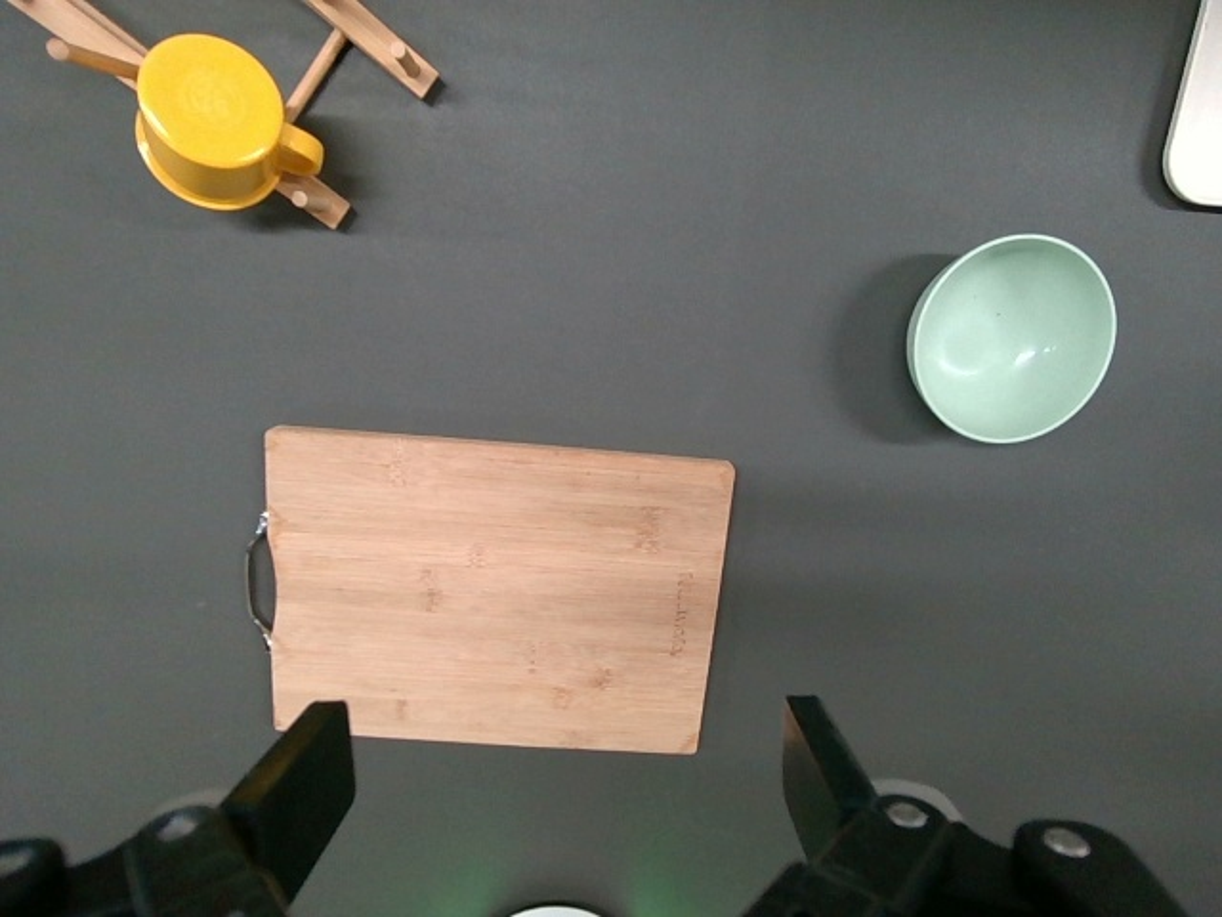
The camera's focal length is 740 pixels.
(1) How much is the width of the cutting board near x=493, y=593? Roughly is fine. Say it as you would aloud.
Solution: Thirty-three centimetres
